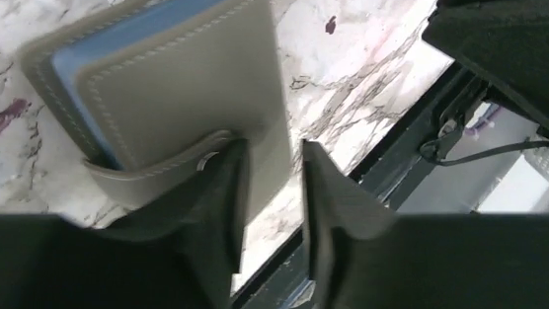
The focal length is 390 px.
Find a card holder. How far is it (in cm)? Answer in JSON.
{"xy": [154, 80], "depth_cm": 10.5}
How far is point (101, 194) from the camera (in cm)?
15.1
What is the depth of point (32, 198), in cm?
13.2
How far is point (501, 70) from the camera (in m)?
0.12
